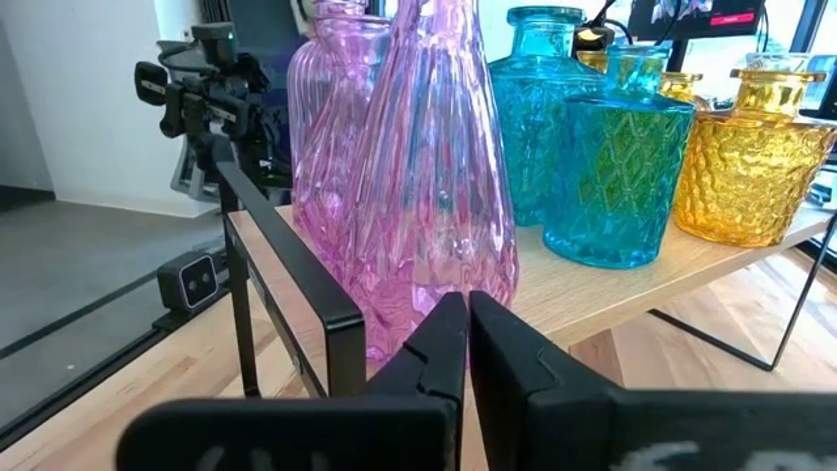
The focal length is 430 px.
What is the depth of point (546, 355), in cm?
7.0
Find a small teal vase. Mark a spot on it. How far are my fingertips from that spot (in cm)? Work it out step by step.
Where the fingertips would meet: at (467, 309), depth: about 10.9 cm
Small teal vase: at (625, 126), depth: about 19.7 cm
Ahead = object depth - fingertip depth = 19.7 - 10.9 = 8.8 cm
Right of the fingertips: about 8.2 cm
Down from the fingertips: about -7.0 cm
Distance = sqrt(ahead^2 + right^2 + down^2) = sqrt(8.8^2 + 8.2^2 + (-7.0)^2) = 13.9 cm
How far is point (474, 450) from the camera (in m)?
0.284
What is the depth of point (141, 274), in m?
2.485
